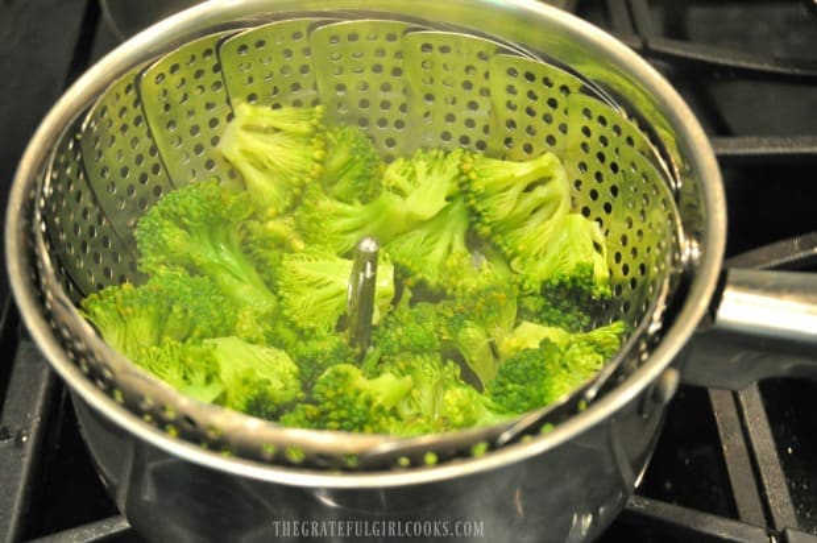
The green broccoli head at (158, 311) to the broccoli floret at (385, 210), how far? Measure in inches. A rough figure will do.
3 inches
What's the depth of the green broccoli head at (158, 311) in this frame? Measure in inches. A rough figure will do.
15 inches
